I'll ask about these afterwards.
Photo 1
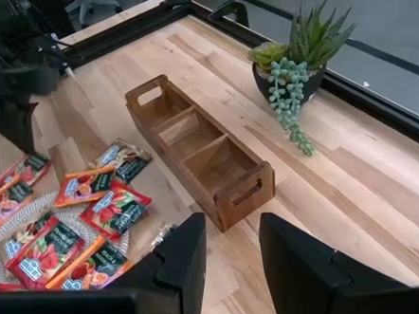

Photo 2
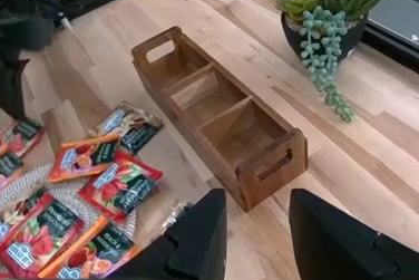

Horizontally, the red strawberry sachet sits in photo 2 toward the left.
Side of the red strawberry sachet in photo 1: left.
